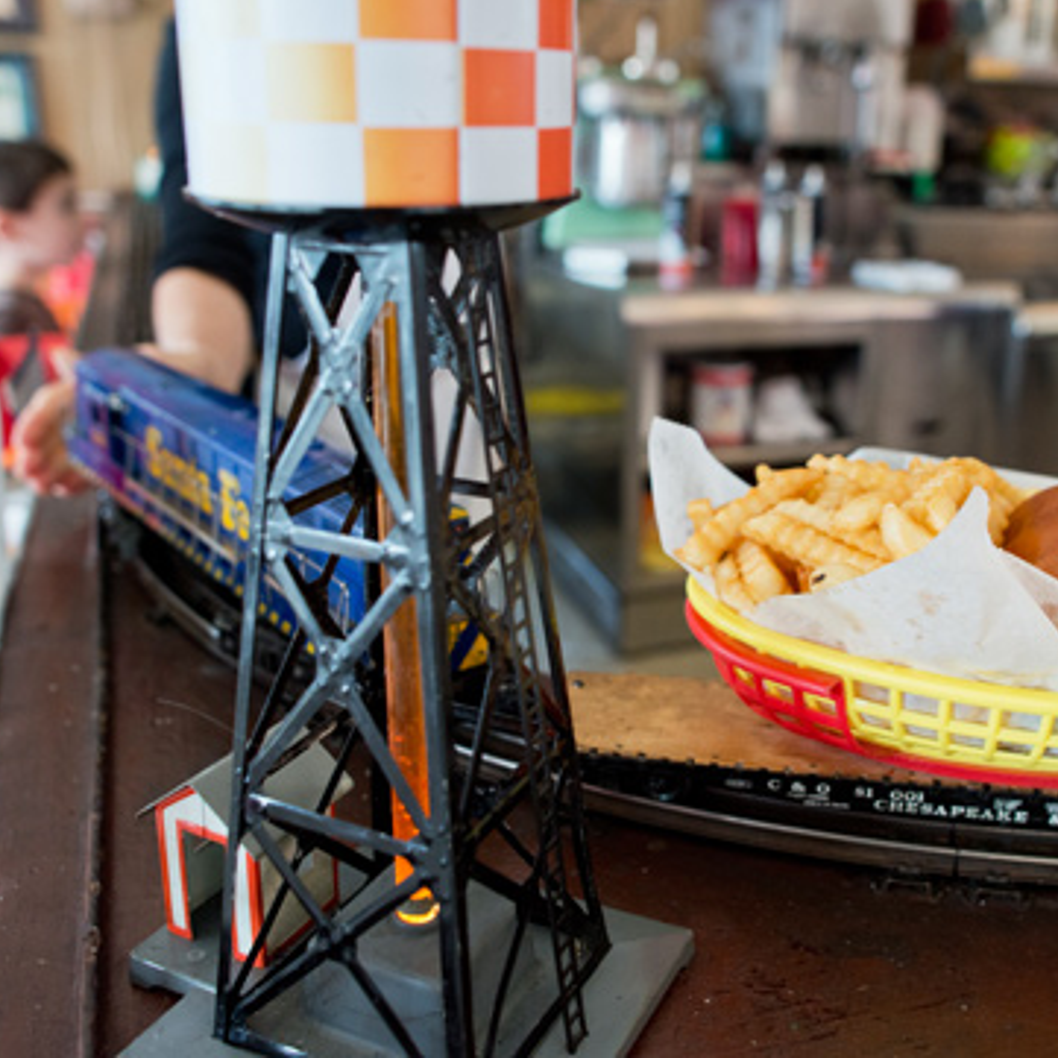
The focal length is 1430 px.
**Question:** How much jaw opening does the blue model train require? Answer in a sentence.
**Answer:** The breadth of the blue model train is about 2.7 in.

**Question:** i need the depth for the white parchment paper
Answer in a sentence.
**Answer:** The z-distance from the camera to the white parchment paper is 17.9 in.

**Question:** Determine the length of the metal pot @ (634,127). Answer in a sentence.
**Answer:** The actual length of the metal pot @ (634,127) is close to 9.9 in.

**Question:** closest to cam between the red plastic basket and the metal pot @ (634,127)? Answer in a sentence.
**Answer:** Out of the red plastic basket and the metal pot @ (634,127), closest to the camera is the red plastic basket.

